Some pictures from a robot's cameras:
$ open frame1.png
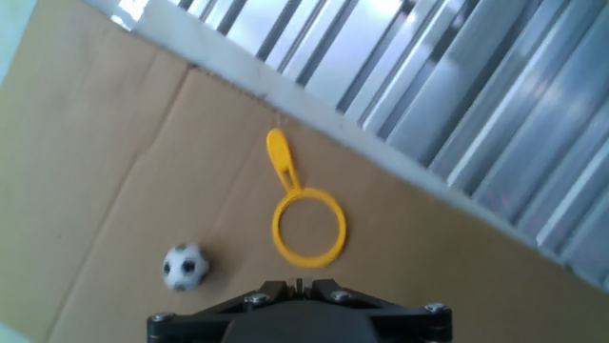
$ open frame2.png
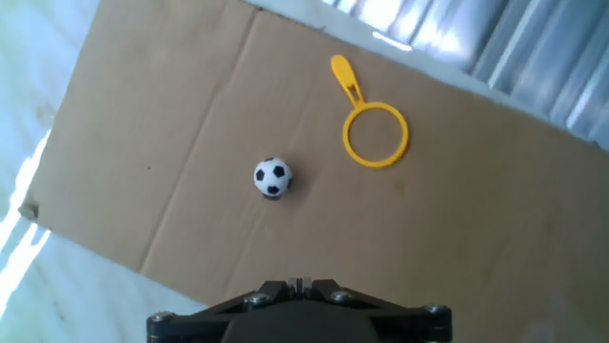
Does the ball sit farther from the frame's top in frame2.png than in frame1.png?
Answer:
No.
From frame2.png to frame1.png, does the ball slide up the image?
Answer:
No.
